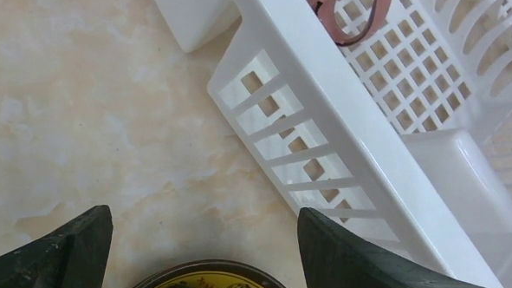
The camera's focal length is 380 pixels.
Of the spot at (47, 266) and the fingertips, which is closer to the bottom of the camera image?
The spot at (47, 266) is nearer the bottom of the camera image than the fingertips.
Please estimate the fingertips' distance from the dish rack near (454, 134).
About 16 cm straight-line.
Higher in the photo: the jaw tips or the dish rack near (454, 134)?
The dish rack near (454, 134) is higher in the photo.
